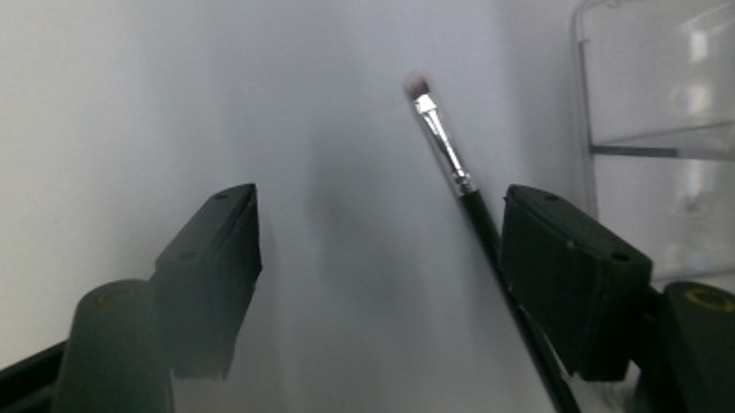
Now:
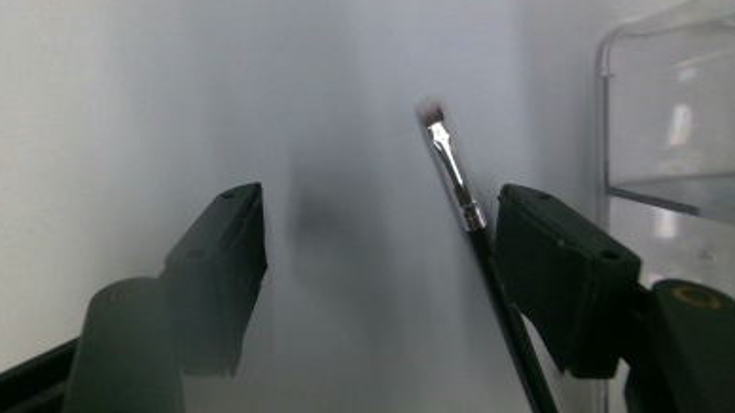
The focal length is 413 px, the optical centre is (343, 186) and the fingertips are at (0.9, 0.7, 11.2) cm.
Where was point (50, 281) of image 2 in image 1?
[65, 275]
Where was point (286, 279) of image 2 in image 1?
[294, 268]
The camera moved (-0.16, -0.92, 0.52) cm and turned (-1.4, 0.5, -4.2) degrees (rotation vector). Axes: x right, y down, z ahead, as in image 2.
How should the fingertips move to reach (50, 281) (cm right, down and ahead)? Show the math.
Match in image 1: (65, 275)
Lens distortion: small
With the camera's turn undone = (65, 275) rotated by (1.4, -0.5, 4.2) degrees = (56, 244)
Shift in y = 244 − 281 = -37 px
Pixels from centre = 244 − 186 = 58 px
Depth = (focal length × move down − pixels from centre × move ahead) / shift = (413 × (-0.92) − 58 × 0.52) / (-37) = (-379.96 − 30.16) / (-37) = -410.12 / (-37) = 11.1 cm
Right of the camera = (x − centre x) × depth / focal length = (50 − 343) × 11.1 / 413 = -7.9 cm
Down from the camera = (y − centre y) × depth / focal length = (281 − 186) × 11.1 / 413 = 2.6 cm
From the fingertips = (right, down, depth) − fingertips = (-7.9, 2.6, 11.1) − (0.9, 0.7, 11.2) = (-8.8, 1.9, -0.1) cm
Between the fingers? no
